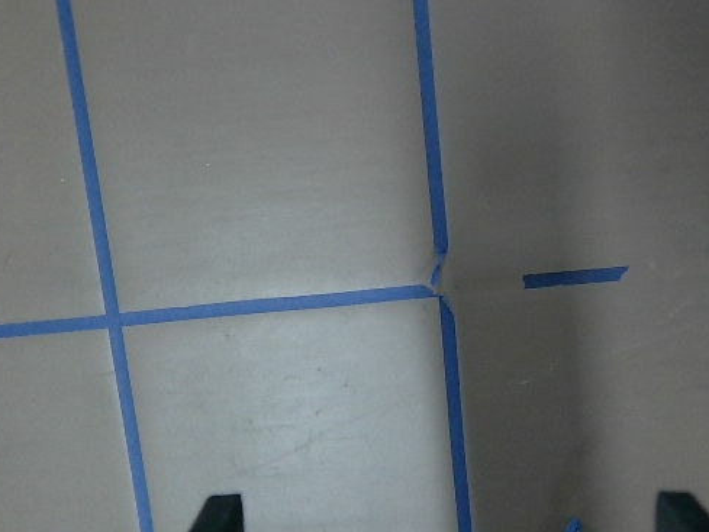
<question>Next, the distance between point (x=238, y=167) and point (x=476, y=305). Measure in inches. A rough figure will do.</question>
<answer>Around 8 in, point to point.</answer>
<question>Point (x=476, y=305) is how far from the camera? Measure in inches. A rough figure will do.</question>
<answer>Point (x=476, y=305) sits about 19 in away.</answer>
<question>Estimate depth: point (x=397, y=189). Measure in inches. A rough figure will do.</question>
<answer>19 in.</answer>
